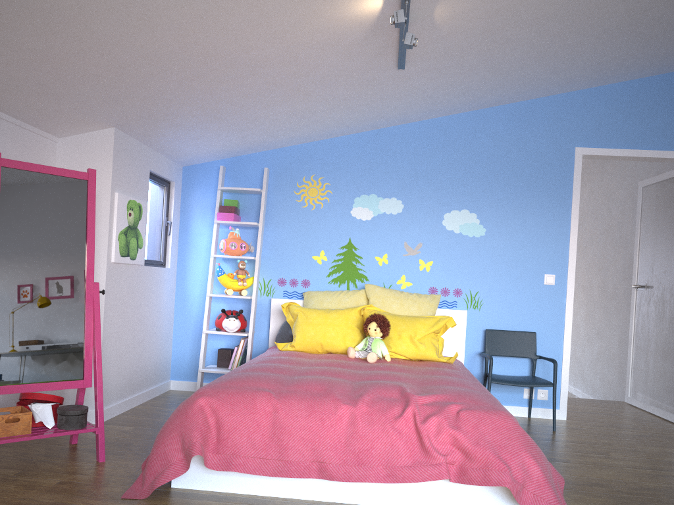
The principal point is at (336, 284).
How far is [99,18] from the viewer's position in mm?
2339

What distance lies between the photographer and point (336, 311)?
13.4 feet

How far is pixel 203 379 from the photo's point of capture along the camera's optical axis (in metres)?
4.50

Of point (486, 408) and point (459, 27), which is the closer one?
point (486, 408)

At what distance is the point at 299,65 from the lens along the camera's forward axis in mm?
3142

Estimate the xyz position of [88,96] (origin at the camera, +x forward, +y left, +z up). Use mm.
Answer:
(3075, 1311, 994)

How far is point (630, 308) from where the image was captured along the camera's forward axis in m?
5.90

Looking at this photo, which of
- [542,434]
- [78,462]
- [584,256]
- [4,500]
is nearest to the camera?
[4,500]

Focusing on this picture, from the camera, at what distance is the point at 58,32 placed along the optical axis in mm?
2390

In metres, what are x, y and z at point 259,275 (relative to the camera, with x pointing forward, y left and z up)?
(4.75, 0.63, 0.08)

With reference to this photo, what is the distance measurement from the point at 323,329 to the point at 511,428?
1.74 metres

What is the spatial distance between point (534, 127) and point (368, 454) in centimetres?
319

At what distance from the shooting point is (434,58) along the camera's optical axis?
337cm

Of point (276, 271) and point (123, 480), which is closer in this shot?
point (123, 480)

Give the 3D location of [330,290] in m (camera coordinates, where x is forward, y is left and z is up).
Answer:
(4.53, 0.05, -0.05)

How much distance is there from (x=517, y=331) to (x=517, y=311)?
16 centimetres

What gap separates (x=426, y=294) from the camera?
448 centimetres

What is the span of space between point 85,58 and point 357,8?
126 cm

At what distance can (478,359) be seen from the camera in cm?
461

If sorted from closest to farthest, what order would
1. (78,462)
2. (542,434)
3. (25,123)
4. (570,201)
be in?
(78,462) < (25,123) < (542,434) < (570,201)

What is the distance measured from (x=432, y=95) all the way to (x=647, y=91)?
70.8 inches

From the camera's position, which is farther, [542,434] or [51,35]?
[542,434]

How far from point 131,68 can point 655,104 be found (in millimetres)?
3850
